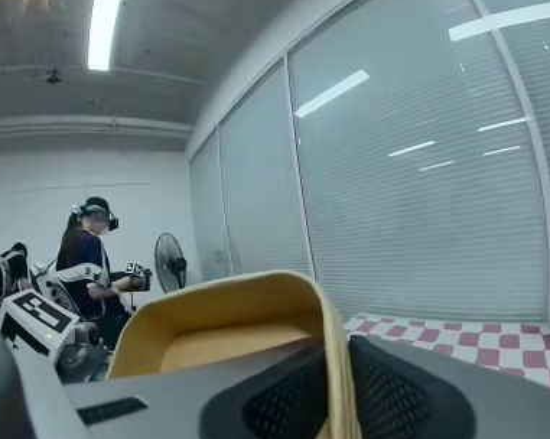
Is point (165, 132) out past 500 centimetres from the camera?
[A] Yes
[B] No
B
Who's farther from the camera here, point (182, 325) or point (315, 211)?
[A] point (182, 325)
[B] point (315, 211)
B
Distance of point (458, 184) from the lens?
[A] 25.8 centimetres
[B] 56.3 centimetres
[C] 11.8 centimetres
B
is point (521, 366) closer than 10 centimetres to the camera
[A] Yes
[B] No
B
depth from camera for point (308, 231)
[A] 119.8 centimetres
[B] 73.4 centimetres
A
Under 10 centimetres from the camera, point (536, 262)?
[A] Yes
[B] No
B
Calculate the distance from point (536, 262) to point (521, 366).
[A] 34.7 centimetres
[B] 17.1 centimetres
A
